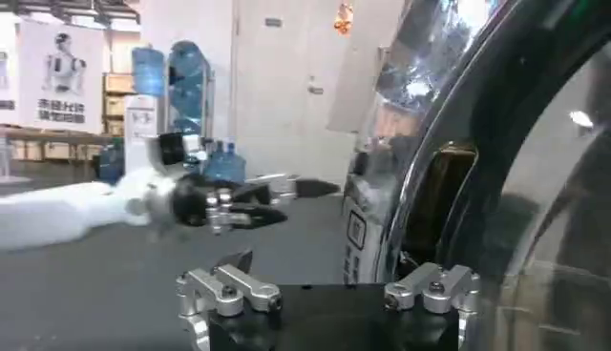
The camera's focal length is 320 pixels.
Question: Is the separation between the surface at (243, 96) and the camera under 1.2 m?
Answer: No

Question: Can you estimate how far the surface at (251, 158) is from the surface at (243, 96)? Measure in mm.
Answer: 593

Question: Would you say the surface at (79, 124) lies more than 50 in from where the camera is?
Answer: Yes

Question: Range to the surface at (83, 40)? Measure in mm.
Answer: 2444

